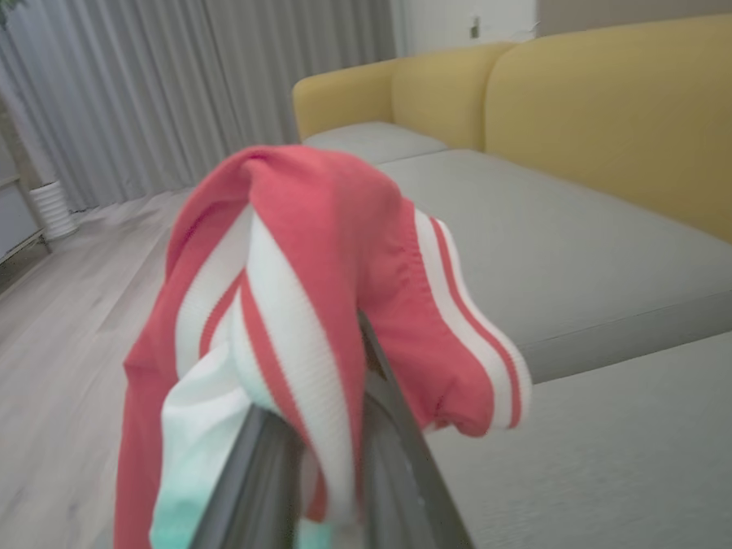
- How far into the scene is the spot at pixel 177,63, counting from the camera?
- 306.8 cm or so.
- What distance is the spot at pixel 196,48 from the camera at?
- 306.4 cm, roughly.
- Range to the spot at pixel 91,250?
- About 231.2 cm.
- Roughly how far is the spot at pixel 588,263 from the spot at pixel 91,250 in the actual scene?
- The distance is about 264.2 cm.
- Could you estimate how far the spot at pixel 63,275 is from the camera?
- Maybe 200.3 cm.
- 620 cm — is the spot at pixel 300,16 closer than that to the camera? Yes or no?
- yes
